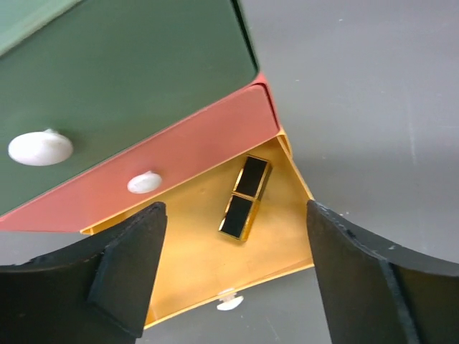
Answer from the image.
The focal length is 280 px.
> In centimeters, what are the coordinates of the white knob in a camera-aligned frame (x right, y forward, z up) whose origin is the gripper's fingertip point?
(-7.5, -4.3, 2.9)
